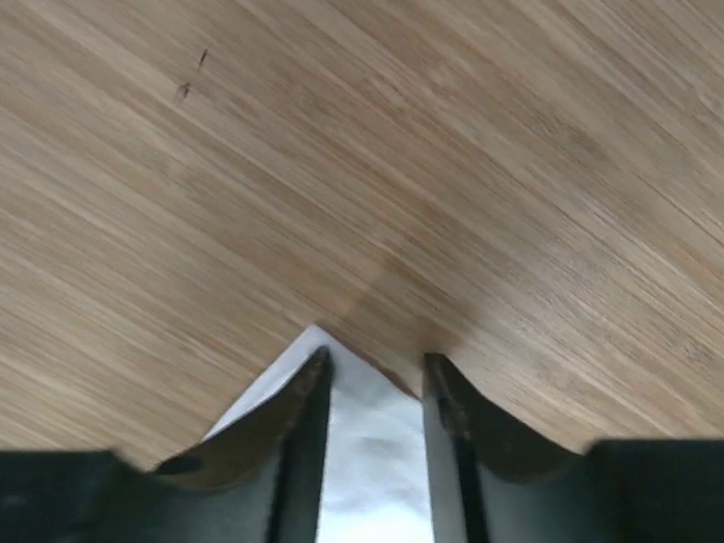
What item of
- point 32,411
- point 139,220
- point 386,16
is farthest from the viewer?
point 32,411

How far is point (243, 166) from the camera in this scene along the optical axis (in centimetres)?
13.7

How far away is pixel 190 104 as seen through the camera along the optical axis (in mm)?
133

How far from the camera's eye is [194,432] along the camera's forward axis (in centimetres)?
16.7

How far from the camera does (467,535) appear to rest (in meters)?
0.066

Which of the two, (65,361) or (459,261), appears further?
(65,361)

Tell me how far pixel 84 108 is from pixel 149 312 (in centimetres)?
5.3

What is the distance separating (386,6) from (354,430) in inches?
4.42

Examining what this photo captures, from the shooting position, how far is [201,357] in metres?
0.157

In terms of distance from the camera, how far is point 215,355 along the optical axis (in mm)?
157

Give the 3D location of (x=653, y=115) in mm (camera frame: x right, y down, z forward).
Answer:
(68, -36, 125)

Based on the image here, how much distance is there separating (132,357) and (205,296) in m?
0.030

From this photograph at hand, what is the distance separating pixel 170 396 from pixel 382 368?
0.063m

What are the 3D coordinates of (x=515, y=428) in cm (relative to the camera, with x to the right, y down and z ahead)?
(2.6, 2.7, 9.1)

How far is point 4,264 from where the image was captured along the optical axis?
0.497 ft

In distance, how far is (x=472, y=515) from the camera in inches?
2.58

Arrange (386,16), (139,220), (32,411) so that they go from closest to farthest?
(386,16) < (139,220) < (32,411)

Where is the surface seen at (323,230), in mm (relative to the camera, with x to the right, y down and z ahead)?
(-10, -10, 141)

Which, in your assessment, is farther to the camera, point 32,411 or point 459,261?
point 32,411

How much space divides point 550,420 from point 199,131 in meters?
0.123

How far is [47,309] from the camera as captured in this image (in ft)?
0.511

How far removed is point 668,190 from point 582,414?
0.220 ft
